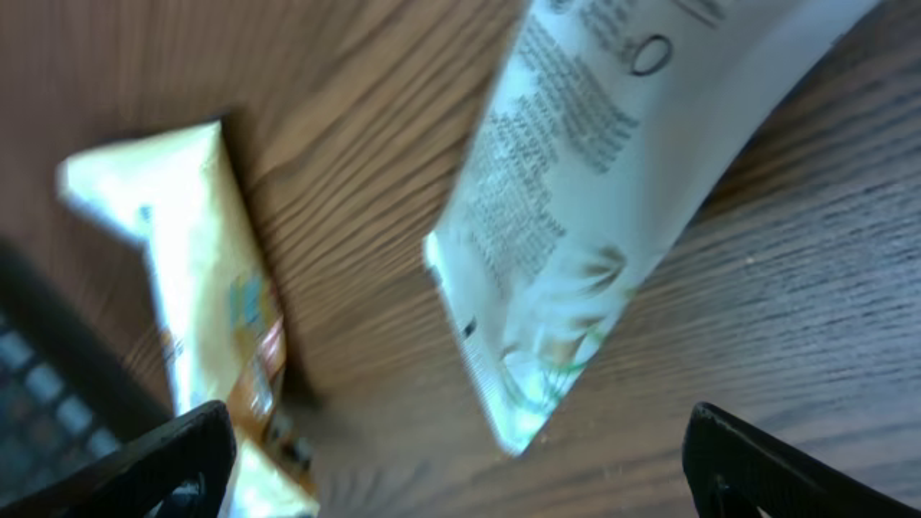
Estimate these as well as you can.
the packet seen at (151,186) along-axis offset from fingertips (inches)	4.0
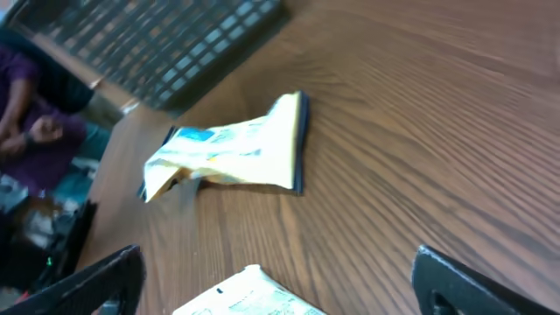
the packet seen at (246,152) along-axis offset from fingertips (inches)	7.3
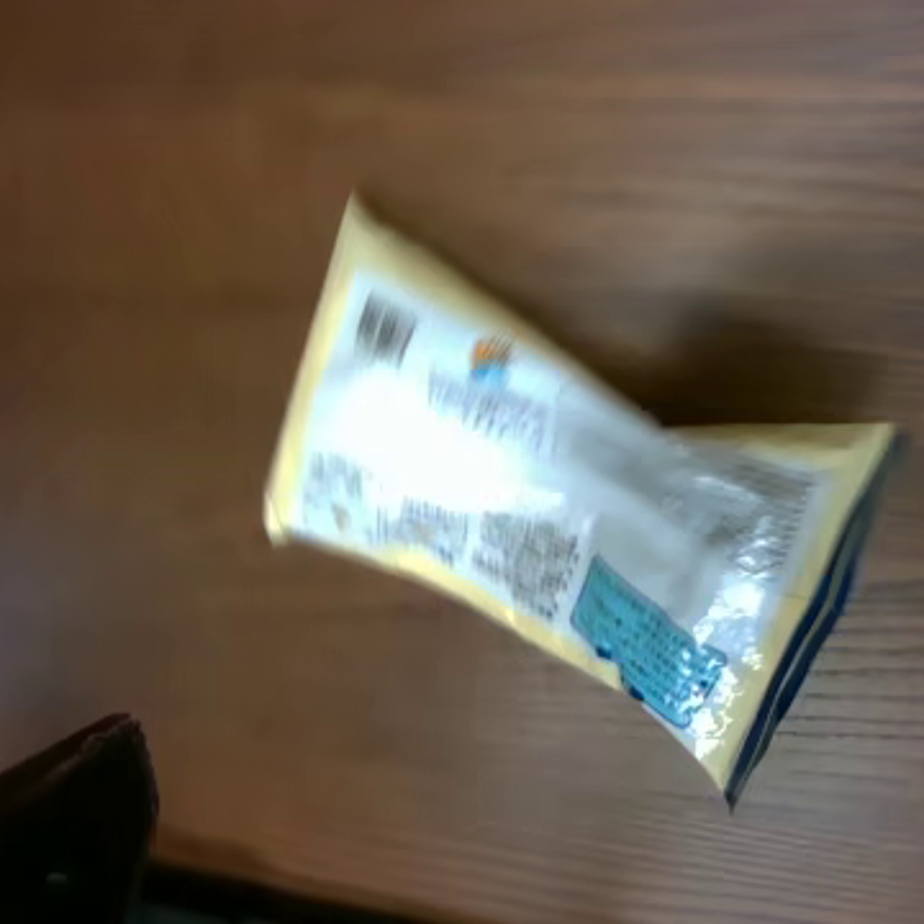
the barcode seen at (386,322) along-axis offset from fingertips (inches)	8.1
